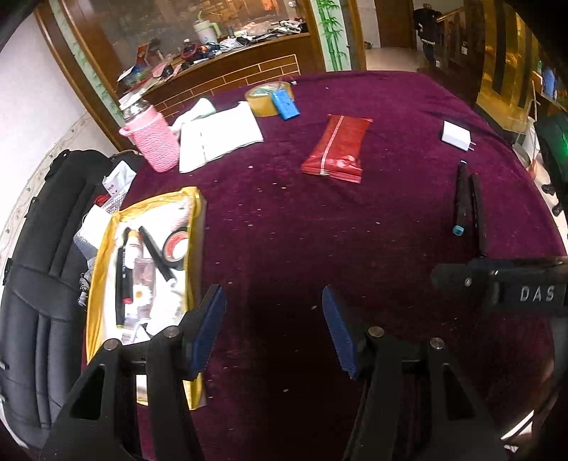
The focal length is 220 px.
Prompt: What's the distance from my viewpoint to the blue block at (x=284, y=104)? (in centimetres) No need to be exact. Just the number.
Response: 39

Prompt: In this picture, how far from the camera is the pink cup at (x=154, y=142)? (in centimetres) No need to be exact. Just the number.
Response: 36

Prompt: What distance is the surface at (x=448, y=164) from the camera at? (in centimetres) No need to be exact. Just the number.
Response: 26

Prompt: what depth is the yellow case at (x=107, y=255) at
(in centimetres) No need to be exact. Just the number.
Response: 28

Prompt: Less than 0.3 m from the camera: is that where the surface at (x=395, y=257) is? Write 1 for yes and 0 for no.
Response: 1

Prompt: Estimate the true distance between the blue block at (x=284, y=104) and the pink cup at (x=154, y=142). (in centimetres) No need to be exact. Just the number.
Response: 27

